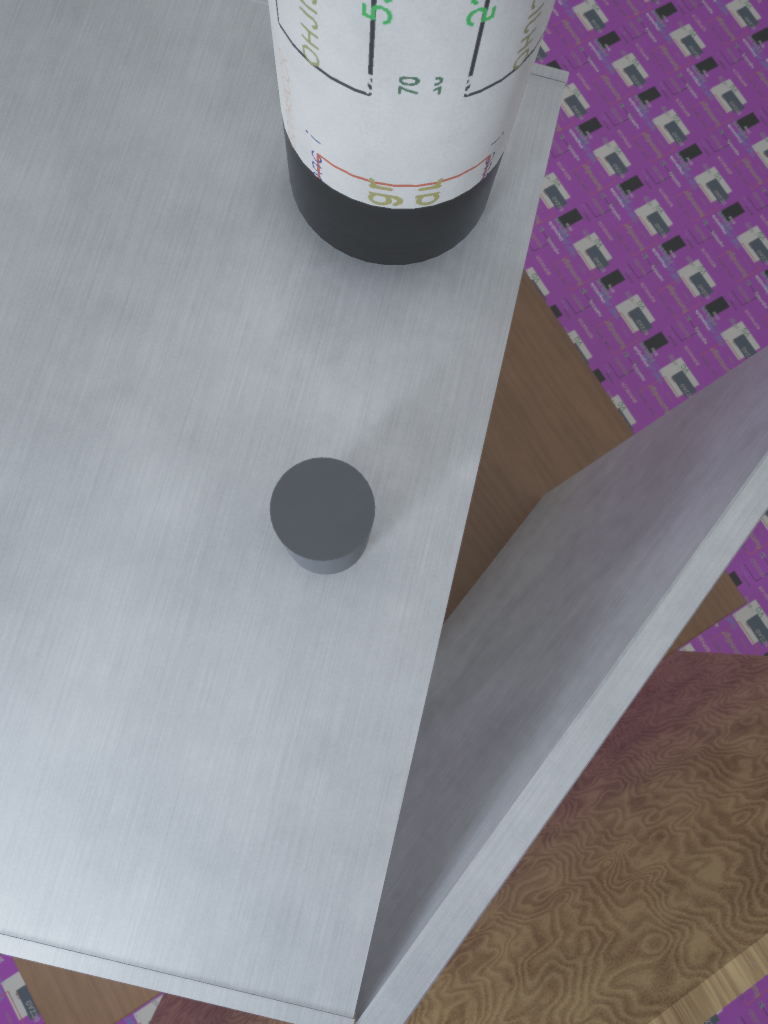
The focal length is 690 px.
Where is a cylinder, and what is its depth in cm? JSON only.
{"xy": [323, 514], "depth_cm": 21.7}
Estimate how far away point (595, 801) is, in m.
0.802
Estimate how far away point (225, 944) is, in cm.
24.4
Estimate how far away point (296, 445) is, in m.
0.276
